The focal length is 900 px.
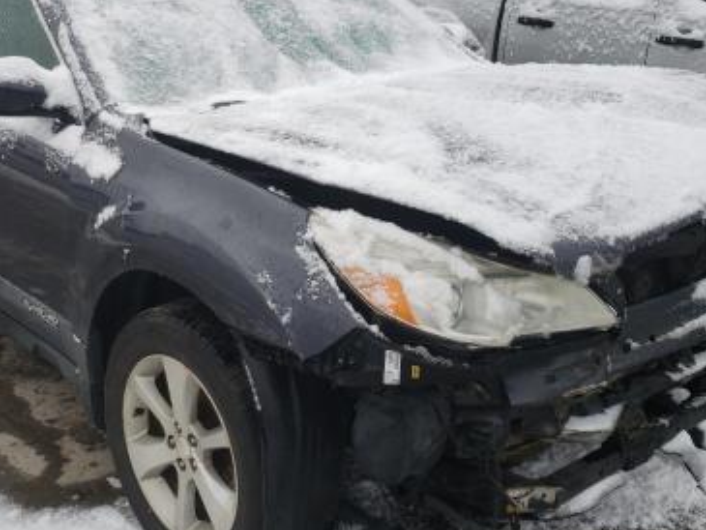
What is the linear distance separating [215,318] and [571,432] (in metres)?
0.87

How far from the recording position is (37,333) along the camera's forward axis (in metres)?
2.89

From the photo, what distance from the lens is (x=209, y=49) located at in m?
2.85

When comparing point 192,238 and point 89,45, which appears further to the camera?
point 89,45

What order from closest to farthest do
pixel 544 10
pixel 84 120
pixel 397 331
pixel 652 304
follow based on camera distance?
pixel 397 331 < pixel 652 304 < pixel 84 120 < pixel 544 10

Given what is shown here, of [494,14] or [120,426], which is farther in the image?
[494,14]

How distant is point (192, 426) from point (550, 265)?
1.01m

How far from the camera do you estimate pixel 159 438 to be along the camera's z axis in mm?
2482

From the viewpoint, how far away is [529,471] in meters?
2.07

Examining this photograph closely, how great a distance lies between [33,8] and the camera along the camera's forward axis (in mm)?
2753

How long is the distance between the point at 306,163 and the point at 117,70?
850 mm

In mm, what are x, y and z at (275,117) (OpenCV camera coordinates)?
(-213, -406, 2464)

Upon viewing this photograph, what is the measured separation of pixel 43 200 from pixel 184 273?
75cm

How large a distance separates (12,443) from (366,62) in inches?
72.5

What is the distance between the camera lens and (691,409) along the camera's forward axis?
2409 millimetres

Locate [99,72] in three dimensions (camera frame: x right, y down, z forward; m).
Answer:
(-0.74, -0.56, 2.58)

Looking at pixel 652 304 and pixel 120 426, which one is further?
pixel 120 426

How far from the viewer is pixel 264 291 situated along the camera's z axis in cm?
196

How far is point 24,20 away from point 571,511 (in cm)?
216

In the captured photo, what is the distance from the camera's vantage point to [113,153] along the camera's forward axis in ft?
7.95

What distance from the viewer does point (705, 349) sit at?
2.37 metres

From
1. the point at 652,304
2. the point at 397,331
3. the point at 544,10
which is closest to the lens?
the point at 397,331

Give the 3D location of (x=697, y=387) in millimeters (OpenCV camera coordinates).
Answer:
(895, 320, 2461)
